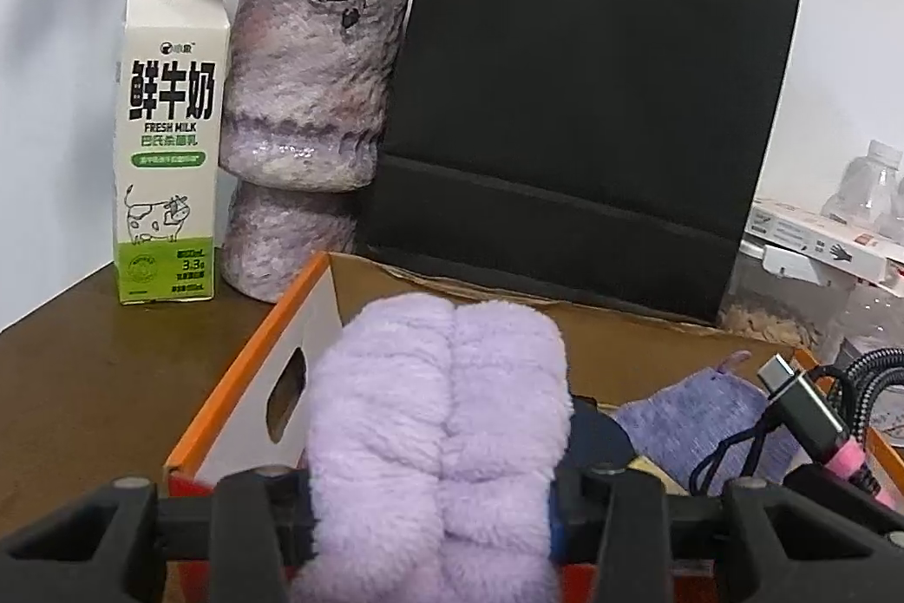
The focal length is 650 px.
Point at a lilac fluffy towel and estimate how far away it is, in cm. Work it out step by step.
Pixel: (438, 423)
Edges: (307, 458), (550, 477)
Span in pixels = sqrt((550 - 307)^2 + (477 - 458)^2) = 244 px
Actual span: about 4.3 cm
Depth = focal length * actual span / span in pixels = 650 * 4.3 / 244 = 11.5 cm
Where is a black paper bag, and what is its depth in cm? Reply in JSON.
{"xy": [587, 79], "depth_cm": 40.4}
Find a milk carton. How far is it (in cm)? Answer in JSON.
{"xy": [178, 23], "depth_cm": 38.1}
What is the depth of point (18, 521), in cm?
23.0
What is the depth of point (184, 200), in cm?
42.9
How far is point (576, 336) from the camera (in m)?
0.408
